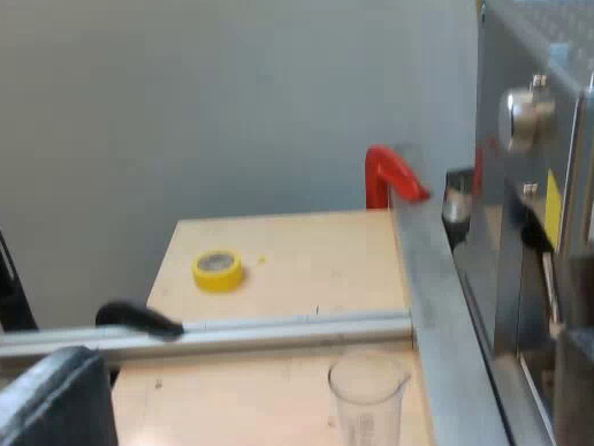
How far away from the viewer does the wooden table located at <288, 259> sit? 82.1 cm
Which is closer to where the photo was taken from, the point at <160, 228> or the point at <269, 386>? the point at <269, 386>
From where this photo was taken, how far away is the yellow tape roll? 78.2 cm
From where this photo was taken, how far away is the point at <551, 150>? 38.5 cm
Give a pixel on a silver espresso machine, and its distance along the optical axis in cm. <570, 75>, 36.2 cm
